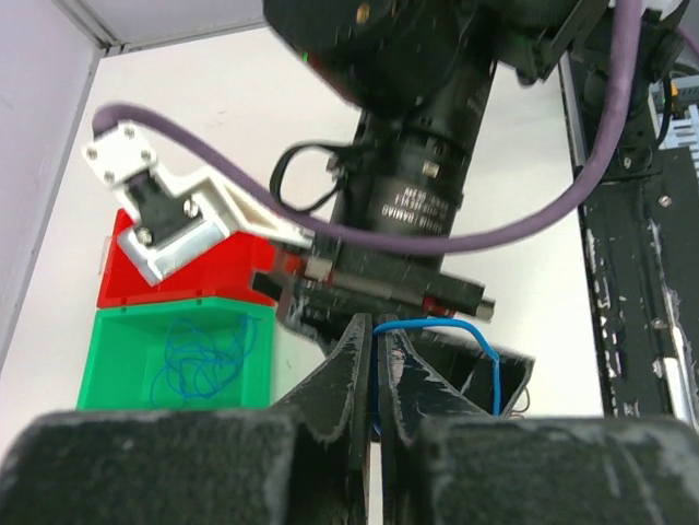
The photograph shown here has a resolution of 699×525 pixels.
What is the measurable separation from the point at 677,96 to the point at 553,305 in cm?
27.0

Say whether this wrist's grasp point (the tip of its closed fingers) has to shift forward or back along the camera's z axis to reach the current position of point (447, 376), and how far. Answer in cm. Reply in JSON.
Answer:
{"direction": "forward", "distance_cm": 3.8}

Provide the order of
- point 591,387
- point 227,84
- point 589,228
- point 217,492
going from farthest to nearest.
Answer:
point 227,84 → point 589,228 → point 591,387 → point 217,492

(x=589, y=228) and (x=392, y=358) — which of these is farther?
(x=589, y=228)

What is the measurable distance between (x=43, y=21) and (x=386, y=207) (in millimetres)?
809

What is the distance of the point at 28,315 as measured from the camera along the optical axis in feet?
2.12

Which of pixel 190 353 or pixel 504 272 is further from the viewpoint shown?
pixel 190 353

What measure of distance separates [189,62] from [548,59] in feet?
2.19

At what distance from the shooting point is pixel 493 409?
18.4 cm

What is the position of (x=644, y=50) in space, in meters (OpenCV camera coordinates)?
(0.249, -0.179, 0.379)

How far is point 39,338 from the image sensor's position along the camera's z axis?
2.057ft

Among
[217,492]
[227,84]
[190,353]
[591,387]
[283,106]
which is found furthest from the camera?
[227,84]

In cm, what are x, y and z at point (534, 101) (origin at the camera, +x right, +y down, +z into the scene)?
(21.7, -18.9, 53.8)

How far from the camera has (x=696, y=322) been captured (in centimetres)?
40.3

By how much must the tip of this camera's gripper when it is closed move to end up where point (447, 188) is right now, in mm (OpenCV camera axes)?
(35, -51, 56)

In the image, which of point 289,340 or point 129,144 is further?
point 289,340

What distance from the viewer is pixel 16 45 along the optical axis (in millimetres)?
709

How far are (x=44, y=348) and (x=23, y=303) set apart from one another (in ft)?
0.28

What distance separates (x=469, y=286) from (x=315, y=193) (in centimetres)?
40.6

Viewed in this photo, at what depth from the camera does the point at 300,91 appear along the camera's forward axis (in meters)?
0.65

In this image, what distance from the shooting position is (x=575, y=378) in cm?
42.0

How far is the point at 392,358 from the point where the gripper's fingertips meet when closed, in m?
0.04

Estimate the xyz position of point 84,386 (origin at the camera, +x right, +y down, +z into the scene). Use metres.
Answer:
(-0.260, 0.122, 0.480)

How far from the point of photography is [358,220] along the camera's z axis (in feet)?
0.67

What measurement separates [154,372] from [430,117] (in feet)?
1.57

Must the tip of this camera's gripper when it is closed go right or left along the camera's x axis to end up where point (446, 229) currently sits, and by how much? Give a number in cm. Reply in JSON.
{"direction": "right", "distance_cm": 3.5}

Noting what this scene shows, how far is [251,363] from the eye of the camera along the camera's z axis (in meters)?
0.48
